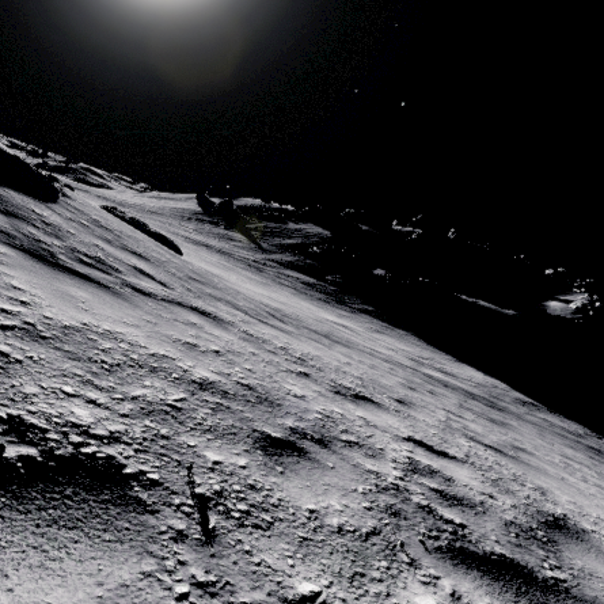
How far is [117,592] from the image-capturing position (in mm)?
1104

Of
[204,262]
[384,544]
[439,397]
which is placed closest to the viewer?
[384,544]

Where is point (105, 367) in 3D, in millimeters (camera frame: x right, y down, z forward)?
(-1095, 363, 2331)

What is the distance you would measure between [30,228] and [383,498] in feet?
14.5

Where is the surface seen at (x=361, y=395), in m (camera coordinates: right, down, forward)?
(0.71, 1.14, 5.31)

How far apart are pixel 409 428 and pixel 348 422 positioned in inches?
54.7

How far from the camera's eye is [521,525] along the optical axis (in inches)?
129

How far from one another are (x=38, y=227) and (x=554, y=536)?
5.73 metres

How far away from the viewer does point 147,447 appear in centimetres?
181

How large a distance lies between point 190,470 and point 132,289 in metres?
3.19

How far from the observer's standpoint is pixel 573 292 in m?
45.9

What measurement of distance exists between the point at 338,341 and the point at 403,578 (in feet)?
34.7

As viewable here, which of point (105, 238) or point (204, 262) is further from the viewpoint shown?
point (204, 262)

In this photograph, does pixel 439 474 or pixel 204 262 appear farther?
pixel 204 262

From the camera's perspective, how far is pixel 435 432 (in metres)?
5.35

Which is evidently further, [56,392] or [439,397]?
[439,397]

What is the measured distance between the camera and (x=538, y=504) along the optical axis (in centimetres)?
417

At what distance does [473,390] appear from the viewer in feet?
59.8

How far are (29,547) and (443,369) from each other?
21.9m

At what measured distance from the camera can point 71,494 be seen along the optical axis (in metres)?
1.34

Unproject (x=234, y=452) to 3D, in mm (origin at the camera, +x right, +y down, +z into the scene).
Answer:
(-348, 763, 2165)

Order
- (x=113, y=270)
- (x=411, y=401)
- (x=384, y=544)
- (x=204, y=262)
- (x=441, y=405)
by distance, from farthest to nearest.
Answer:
(x=204, y=262) > (x=441, y=405) > (x=411, y=401) > (x=113, y=270) > (x=384, y=544)

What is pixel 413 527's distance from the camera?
2.38 m
